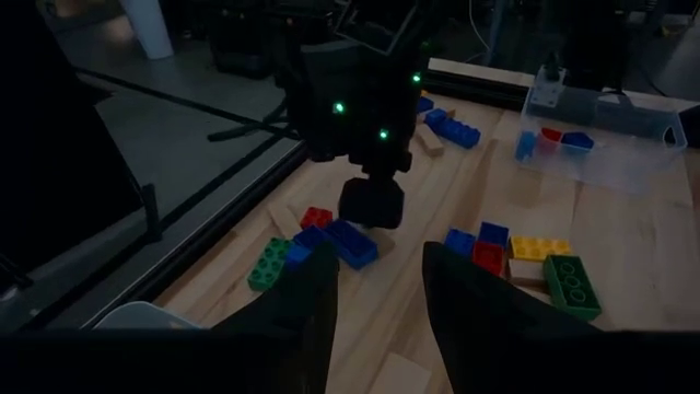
Determine whether the green brick at (268, 263) must be displaced right or left in the image frame to align with the gripper. -> right
What lateral direction should the gripper take to approach the long blue brick at (352, 243)? -> left
